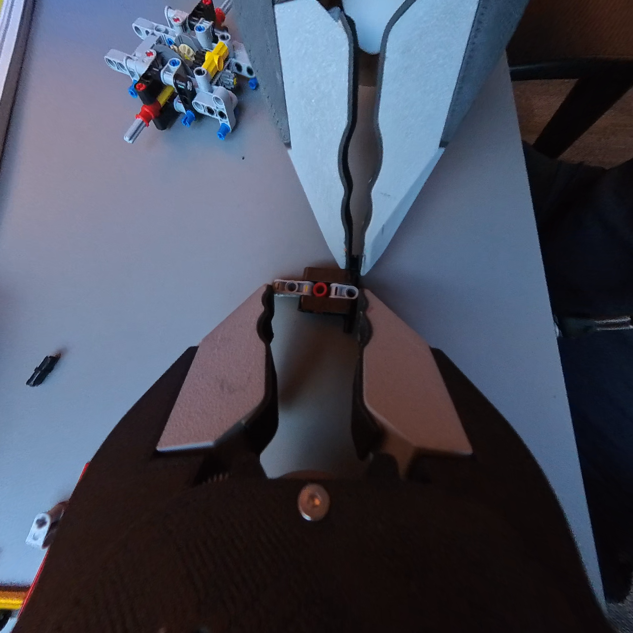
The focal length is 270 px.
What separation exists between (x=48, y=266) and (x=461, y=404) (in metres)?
0.22

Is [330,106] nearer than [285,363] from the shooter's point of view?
Yes

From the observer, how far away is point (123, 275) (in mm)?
154

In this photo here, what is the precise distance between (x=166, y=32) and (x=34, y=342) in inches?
8.25

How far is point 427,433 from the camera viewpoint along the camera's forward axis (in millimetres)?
66

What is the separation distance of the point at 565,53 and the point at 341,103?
0.946 ft

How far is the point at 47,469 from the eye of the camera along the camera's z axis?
0.429ft

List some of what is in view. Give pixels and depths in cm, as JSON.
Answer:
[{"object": "small brick assembly", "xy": [323, 291], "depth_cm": 14.4}, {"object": "grey worktop", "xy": [171, 222], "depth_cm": 16.2}, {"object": "larger multicoloured build", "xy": [185, 75], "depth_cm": 16.1}, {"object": "loose black pin", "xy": [43, 370], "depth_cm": 13.7}]

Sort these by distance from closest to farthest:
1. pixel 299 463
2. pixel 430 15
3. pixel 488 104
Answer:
pixel 430 15 < pixel 299 463 < pixel 488 104

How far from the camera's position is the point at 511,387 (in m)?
0.14

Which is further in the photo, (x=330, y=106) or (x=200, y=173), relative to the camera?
(x=200, y=173)

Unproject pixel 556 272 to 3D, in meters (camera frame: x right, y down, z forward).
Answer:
(0.201, -0.037, 0.222)

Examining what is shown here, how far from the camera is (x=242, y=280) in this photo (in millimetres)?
155

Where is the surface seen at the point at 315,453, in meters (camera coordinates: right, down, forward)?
(0.000, 0.070, 0.135)

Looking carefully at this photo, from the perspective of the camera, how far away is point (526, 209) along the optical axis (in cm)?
16.9

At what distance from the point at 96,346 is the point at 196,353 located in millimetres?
96

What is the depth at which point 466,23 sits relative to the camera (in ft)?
0.26

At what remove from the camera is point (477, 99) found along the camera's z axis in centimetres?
18.8
